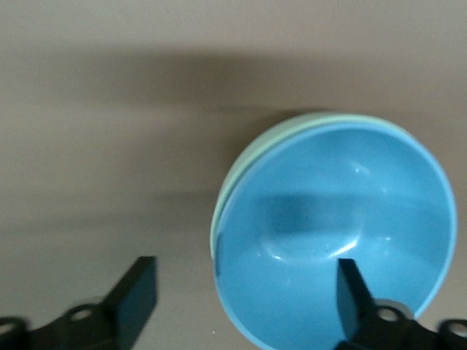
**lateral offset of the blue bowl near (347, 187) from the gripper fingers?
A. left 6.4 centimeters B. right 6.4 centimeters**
B.

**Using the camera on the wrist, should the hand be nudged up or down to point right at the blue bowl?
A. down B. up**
B.

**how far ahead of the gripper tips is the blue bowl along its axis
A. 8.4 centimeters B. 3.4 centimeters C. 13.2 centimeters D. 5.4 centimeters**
A.

